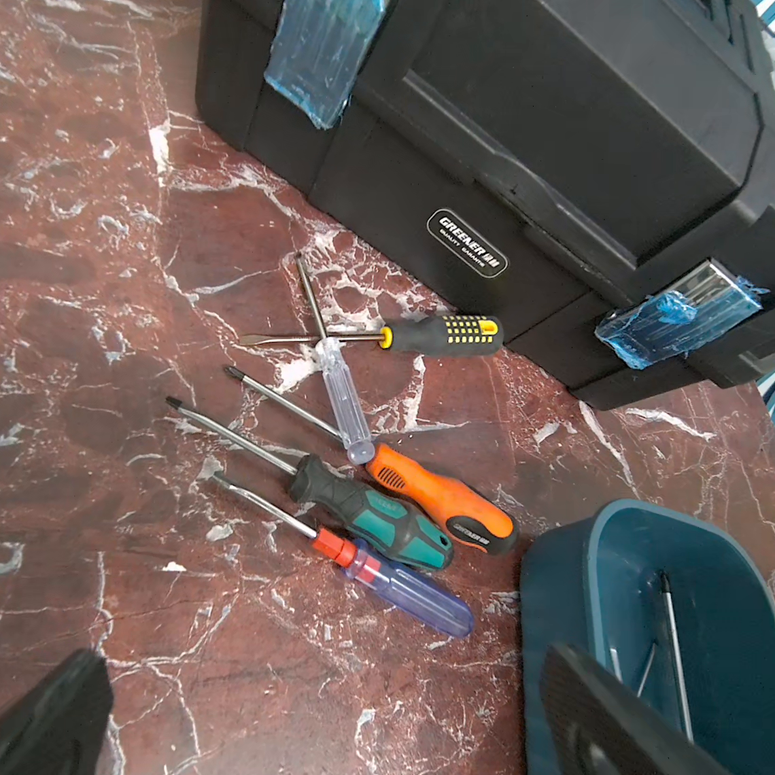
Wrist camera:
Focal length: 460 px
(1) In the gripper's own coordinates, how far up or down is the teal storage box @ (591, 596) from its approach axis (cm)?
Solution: 9.8 centimetres down
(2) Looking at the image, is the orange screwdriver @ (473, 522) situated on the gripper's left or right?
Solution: right
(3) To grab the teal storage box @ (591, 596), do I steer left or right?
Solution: right
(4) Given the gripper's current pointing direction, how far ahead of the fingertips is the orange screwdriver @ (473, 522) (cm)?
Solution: ~14.5 centimetres
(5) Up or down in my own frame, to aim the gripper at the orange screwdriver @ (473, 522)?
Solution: down
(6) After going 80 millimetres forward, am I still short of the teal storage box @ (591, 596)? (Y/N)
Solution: Y
